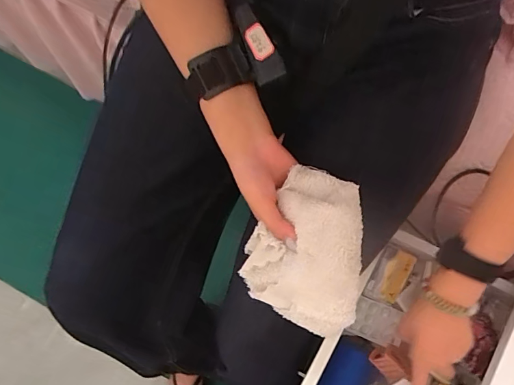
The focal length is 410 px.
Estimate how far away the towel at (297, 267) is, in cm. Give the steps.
Edge pixels: (301, 165), (301, 328)
Real size ≈ 15.0 cm
Size in the image = 328 - 165 = 163 px
Depth = focal length · real size / size in the image = 410 · 15.0 / 163 = 37.7 cm
